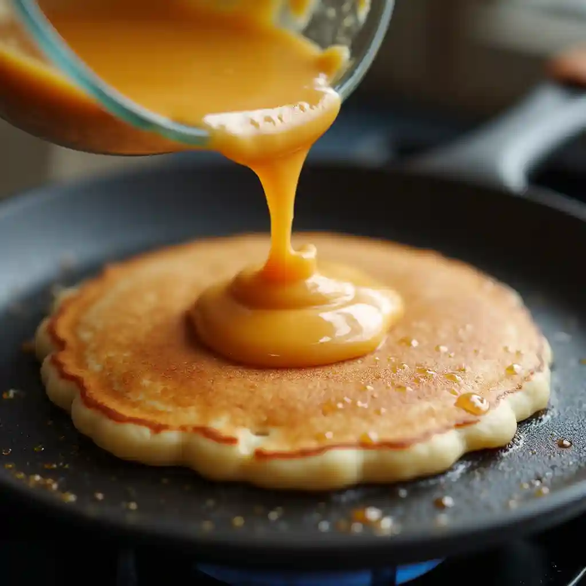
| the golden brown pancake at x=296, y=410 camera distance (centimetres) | 33.4 |
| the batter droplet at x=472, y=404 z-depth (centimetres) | 33.7 |
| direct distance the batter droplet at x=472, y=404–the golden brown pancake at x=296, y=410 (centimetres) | 4.6 |
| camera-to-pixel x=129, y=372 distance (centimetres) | 35.3 |
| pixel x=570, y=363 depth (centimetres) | 37.9 |
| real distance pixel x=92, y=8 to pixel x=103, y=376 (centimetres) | 9.9 |
